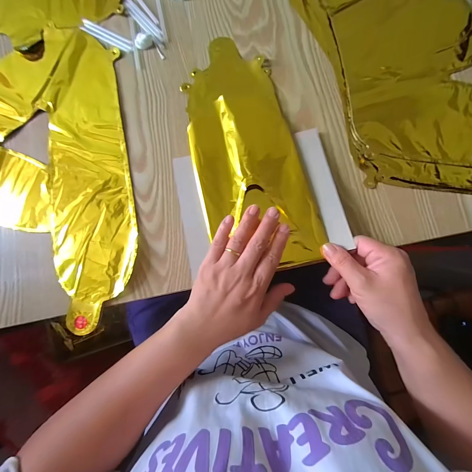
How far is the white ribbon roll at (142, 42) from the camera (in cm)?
34.0
